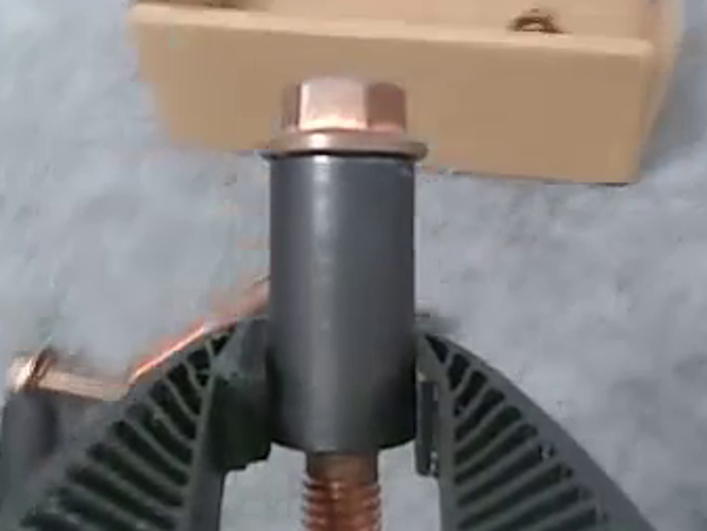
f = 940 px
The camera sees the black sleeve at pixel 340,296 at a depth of 121 millimeters.
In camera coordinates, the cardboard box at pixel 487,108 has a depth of 331 millimeters.
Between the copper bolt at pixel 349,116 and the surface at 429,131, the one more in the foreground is the copper bolt at pixel 349,116.
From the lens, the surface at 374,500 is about 130 millimeters away.
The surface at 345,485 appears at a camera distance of 126 millimeters.
